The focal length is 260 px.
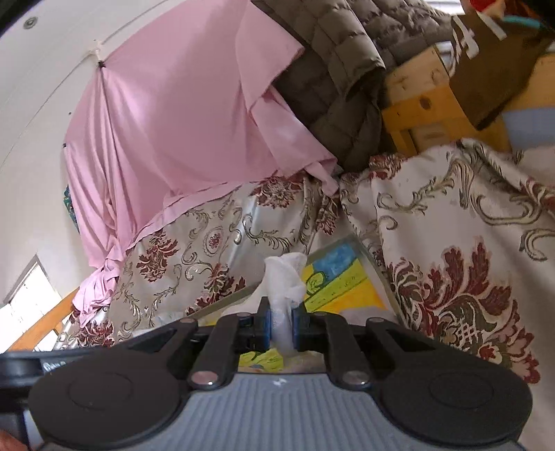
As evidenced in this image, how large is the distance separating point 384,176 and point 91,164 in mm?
1219

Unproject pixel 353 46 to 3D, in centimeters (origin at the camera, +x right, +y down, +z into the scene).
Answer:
(13.9, -37.6, 37.8)

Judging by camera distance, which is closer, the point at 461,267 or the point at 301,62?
the point at 461,267

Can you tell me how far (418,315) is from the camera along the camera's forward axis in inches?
7.29

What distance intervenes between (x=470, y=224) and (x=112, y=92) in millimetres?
1341

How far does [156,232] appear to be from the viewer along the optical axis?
0.704 metres

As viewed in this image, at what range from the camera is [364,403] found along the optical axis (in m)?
0.047

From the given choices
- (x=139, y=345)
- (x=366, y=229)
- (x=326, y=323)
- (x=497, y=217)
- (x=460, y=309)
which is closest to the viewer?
(x=139, y=345)

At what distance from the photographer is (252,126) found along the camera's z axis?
878 millimetres

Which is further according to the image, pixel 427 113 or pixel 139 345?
pixel 427 113

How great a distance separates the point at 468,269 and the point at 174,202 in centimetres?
77.3

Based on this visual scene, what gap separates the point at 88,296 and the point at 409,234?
3.014ft

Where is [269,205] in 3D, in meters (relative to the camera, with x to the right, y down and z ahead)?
(-0.026, -0.079, 0.566)

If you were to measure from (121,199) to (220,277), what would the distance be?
0.736 metres

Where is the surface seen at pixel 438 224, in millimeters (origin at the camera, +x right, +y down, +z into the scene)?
(170, -17, 241)

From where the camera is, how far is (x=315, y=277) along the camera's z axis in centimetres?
38.0

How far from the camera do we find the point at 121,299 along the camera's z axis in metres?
0.562

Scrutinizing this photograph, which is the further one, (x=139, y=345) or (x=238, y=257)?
(x=238, y=257)

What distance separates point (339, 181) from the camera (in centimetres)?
60.5

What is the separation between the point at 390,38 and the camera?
428 millimetres

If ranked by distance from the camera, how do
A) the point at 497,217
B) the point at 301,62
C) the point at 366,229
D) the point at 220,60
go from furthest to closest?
the point at 220,60 → the point at 301,62 → the point at 366,229 → the point at 497,217

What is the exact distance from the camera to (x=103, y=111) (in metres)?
0.866

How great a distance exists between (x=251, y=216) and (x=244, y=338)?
48.0 centimetres
